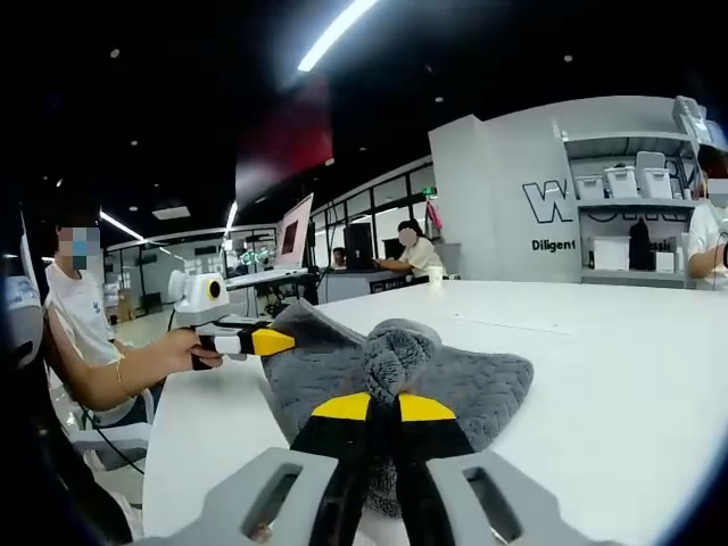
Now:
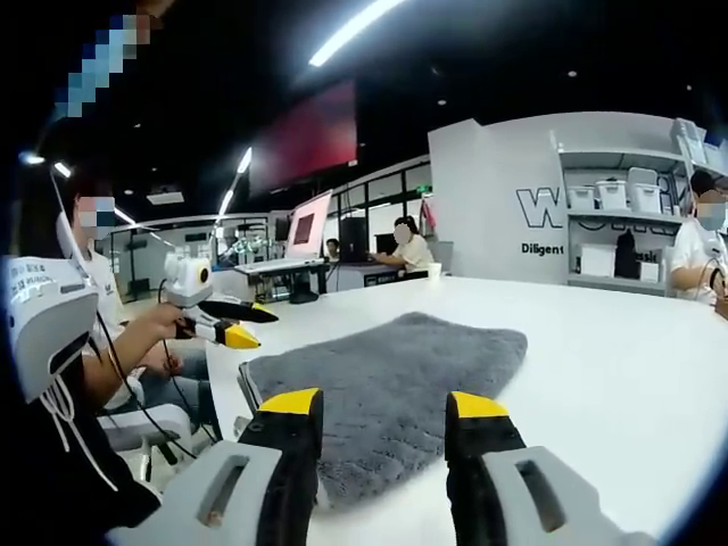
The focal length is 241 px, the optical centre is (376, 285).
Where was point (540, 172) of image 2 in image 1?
[545, 164]
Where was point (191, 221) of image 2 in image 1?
[199, 234]
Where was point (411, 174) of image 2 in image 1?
[415, 176]
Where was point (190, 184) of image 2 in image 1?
[193, 199]
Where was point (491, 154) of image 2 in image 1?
[494, 149]
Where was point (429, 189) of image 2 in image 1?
[434, 191]
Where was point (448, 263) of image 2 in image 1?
[456, 265]
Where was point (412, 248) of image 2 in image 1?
[418, 252]
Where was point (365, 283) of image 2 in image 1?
[372, 290]
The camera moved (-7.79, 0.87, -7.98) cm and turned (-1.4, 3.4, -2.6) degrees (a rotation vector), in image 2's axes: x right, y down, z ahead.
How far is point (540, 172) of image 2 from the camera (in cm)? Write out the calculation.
In image 1: (545, 164)
Lens distortion: too large to triangulate
Depth: about 204.6 cm
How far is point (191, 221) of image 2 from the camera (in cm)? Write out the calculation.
In image 1: (199, 234)
Lens distortion: too large to triangulate
Depth: about 444.8 cm
